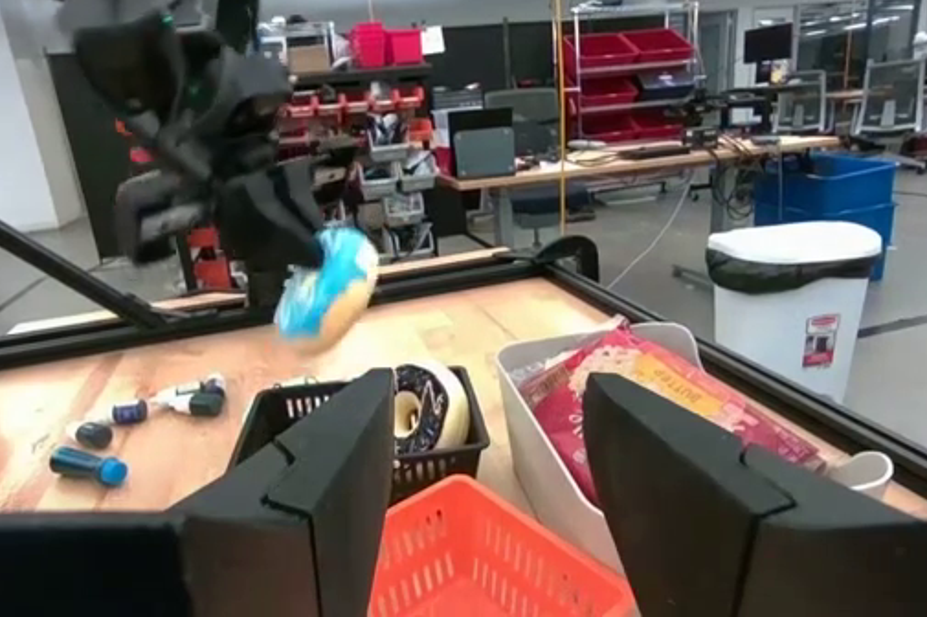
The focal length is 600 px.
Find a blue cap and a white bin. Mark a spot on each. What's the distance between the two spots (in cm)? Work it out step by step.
Blue cap: at (114, 471), depth: about 41.7 cm
White bin: at (786, 269), depth: about 155.2 cm
Gap across the image: about 117.1 cm
Depth gap = 155.2 - 41.7 = 113.5 cm
Total distance = sqrt(gap across the image^2 + depth gap^2) = sqrt(117.1^2 + 113.5^2) = 163.1 cm
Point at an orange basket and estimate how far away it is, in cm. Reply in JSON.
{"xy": [472, 560], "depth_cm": 29.7}
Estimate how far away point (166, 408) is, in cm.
52.9
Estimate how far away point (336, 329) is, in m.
0.367
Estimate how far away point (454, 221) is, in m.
3.179
